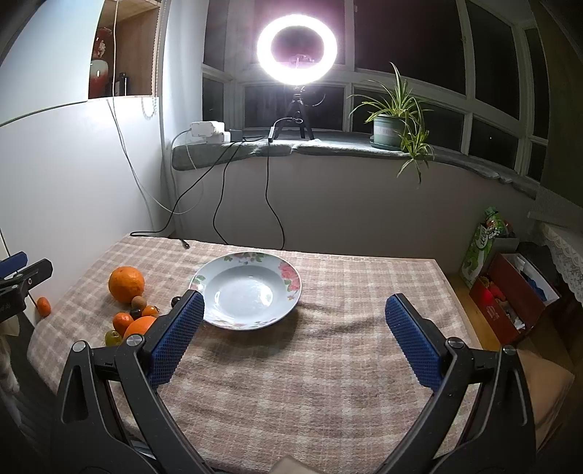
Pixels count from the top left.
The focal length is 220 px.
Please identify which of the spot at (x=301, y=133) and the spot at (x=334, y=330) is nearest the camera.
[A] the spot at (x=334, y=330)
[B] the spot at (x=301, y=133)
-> A
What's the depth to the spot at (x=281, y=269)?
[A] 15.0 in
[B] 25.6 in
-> A
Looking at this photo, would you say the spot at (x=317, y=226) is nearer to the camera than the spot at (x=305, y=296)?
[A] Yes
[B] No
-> B
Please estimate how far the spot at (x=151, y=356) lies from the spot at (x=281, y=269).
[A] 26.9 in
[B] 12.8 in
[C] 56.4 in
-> B
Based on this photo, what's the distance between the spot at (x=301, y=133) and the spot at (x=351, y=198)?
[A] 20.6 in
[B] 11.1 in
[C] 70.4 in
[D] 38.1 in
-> B
